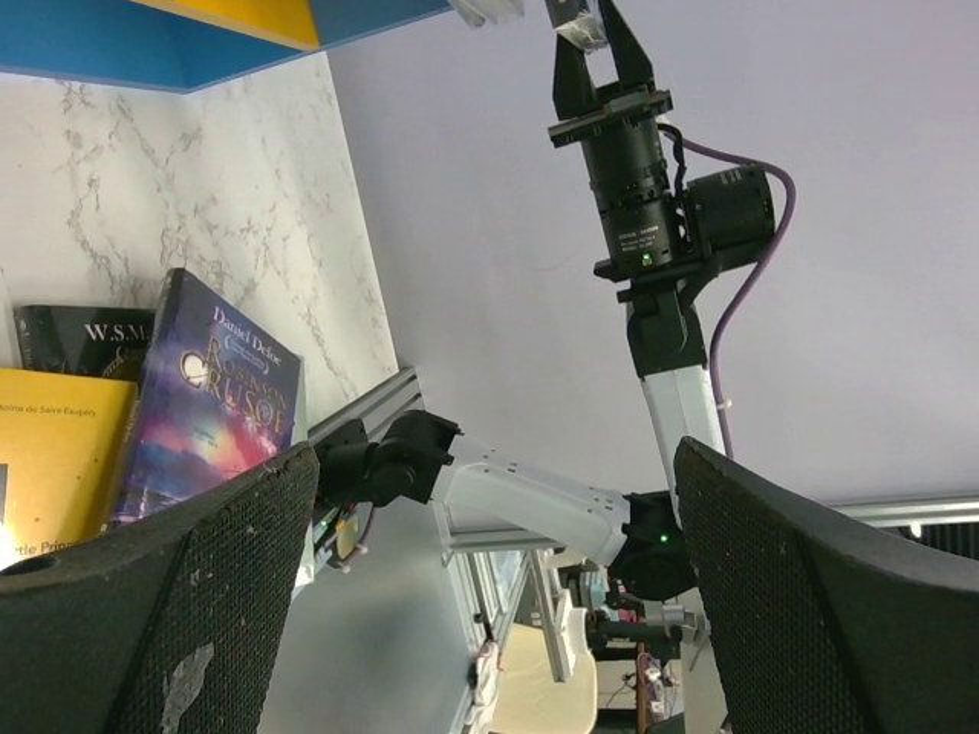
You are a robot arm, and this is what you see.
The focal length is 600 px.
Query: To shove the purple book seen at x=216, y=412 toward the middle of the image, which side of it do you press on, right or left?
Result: left
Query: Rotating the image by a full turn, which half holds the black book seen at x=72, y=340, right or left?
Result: left
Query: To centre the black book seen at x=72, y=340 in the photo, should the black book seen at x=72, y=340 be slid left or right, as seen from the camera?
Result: right
